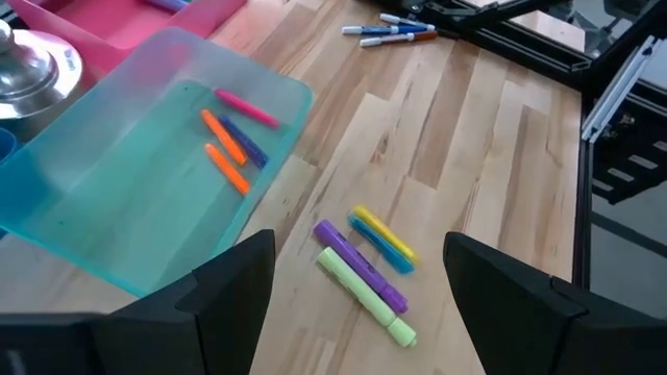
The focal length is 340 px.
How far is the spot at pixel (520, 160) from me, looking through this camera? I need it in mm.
458 mm
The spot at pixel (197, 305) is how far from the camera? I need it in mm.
60 mm
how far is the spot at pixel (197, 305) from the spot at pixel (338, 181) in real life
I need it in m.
0.336 m
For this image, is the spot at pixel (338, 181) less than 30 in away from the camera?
yes
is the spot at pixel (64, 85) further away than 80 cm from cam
no
